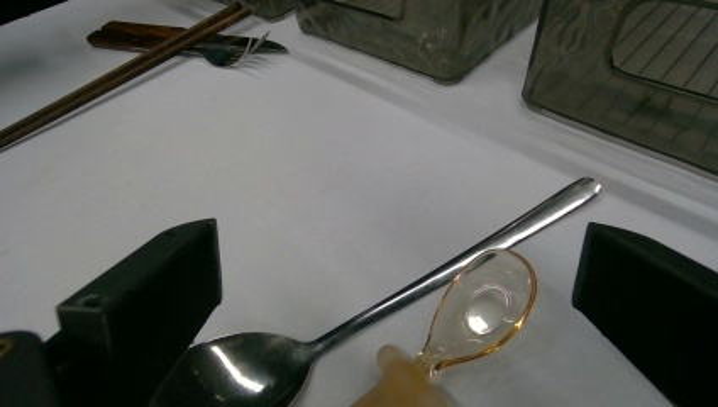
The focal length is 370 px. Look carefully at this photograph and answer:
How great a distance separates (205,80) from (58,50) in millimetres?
200

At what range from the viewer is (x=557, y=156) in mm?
170

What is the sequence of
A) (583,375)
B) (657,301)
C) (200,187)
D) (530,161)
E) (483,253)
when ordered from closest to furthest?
(657,301)
(583,375)
(483,253)
(530,161)
(200,187)

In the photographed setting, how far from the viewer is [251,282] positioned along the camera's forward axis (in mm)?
154

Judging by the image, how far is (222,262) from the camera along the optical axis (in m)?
0.161

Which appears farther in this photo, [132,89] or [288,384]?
[132,89]

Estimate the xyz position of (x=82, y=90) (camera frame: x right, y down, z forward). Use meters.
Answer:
(-0.204, -0.083, 0.270)

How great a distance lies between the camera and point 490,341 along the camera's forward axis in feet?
0.397

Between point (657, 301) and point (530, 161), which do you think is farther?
point (530, 161)

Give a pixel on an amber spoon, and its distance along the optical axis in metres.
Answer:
(474, 312), 0.129 metres

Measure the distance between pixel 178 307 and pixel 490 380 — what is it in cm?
9.6

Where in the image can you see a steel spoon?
(373, 316)

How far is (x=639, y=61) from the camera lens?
0.201 meters

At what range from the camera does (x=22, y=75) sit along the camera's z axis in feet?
1.061

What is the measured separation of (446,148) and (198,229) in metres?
0.134

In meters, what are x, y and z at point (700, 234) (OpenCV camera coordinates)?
(0.127, 0.012, 0.136)

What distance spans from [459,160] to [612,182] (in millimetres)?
65

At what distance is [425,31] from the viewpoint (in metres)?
0.205

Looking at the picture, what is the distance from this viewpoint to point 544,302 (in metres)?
0.129
